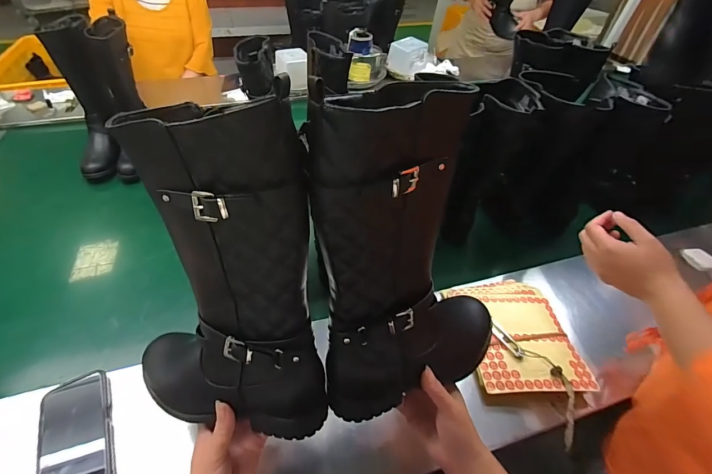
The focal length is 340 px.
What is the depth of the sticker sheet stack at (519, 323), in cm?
56.8
